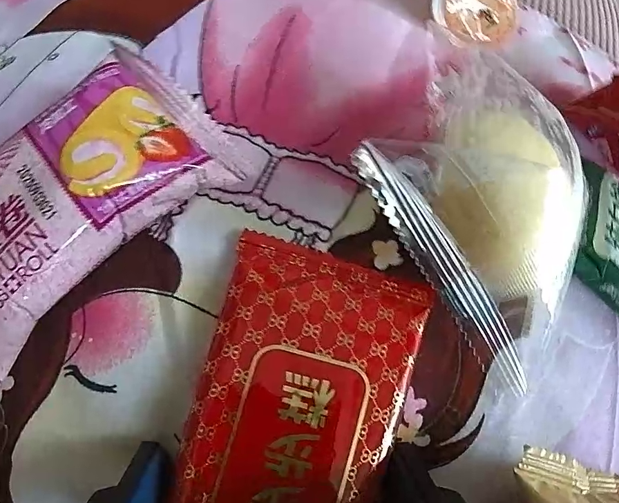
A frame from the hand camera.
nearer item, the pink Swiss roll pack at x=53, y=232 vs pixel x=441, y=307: The pink Swiss roll pack at x=53, y=232.
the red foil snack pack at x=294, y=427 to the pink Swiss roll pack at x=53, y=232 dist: 83 mm.
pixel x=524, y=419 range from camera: 117 mm.
